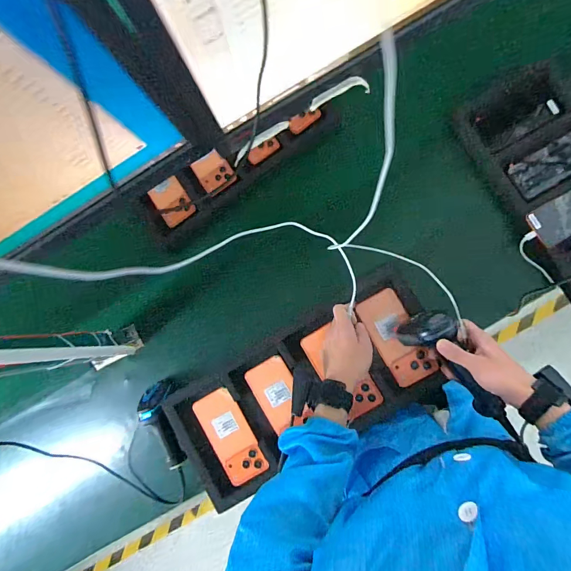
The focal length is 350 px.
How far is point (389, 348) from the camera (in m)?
0.604
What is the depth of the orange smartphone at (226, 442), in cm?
62.2
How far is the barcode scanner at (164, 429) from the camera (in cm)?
68.7
